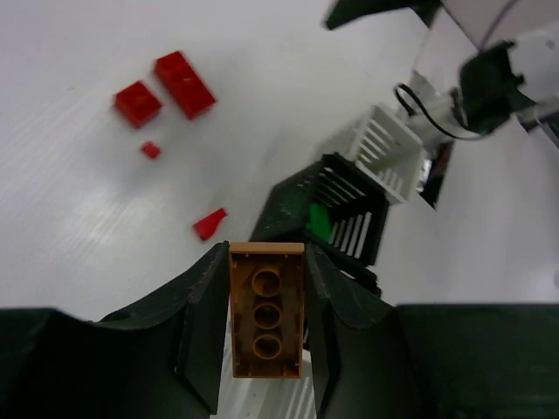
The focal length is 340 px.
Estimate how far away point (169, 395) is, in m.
0.070
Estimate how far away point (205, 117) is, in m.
0.366
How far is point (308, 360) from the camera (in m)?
0.280
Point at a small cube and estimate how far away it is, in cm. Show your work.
Pixel: (136, 102)
Opposite edges: (124, 115), (150, 92)
Size in the image = sqrt((150 - 124)^2 + (115 - 92)^2) = 35 px
Actual size: about 3.2 cm
Distance from the camera = focal length * actual size / size in the image = 340 * 3.2 / 35 = 31.1 cm
